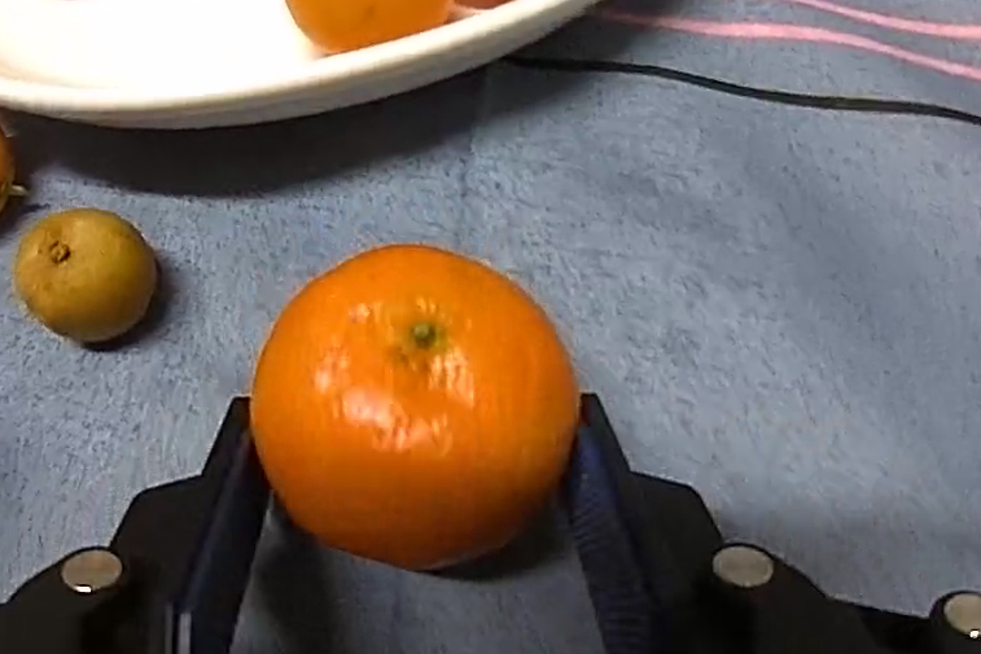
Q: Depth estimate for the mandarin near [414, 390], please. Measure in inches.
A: 4 in
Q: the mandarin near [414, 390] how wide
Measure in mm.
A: 42 mm
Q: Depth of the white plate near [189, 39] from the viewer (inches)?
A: 7 in
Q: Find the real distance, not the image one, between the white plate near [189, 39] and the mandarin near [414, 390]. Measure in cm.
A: 13 cm
